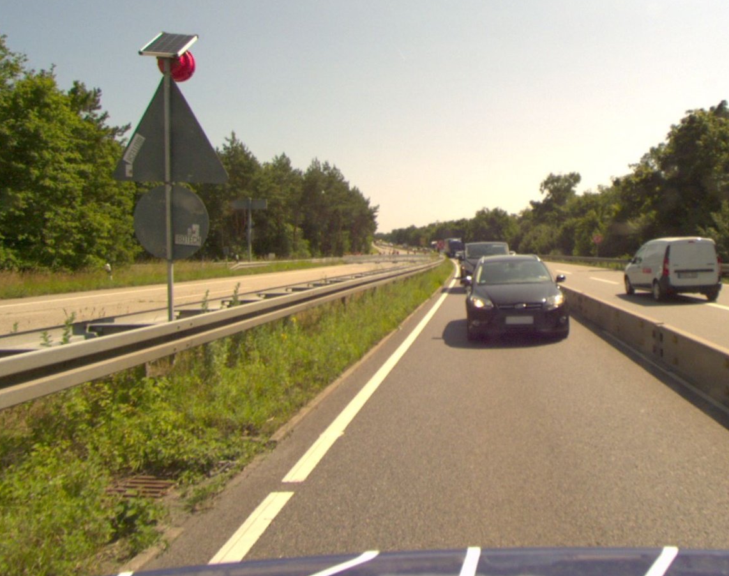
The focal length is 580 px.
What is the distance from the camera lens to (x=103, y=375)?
4.79 metres

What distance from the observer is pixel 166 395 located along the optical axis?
19.8ft

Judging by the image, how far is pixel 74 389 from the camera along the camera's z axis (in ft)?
14.8

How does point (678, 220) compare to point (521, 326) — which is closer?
point (521, 326)

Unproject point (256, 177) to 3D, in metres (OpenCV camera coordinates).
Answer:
(-11.72, -13.17, 72.09)

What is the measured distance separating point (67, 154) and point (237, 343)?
28054 millimetres

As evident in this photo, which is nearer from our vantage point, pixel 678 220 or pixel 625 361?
pixel 625 361

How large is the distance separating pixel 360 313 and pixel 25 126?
22.5 m

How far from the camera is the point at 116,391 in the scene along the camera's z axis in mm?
4879

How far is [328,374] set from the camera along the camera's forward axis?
7425mm

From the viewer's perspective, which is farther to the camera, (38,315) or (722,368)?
(38,315)

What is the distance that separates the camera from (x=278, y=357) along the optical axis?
7.64 metres

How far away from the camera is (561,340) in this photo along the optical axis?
33.1ft

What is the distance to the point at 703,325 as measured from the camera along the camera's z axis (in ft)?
36.0

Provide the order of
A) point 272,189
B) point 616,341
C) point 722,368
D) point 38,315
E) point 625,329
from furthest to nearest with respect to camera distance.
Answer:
1. point 272,189
2. point 38,315
3. point 616,341
4. point 625,329
5. point 722,368

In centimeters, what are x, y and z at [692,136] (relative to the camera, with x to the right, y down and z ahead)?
(2327, -1065, 3681)

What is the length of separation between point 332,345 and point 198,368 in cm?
311

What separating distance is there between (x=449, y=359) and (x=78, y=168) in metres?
26.4

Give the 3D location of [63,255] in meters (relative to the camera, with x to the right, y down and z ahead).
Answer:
(-12.88, -1.55, 29.21)

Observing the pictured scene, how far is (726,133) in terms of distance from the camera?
3320 centimetres

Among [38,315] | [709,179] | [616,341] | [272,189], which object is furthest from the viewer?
[272,189]

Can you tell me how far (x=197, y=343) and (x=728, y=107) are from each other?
44860mm

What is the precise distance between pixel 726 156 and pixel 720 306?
28912 mm
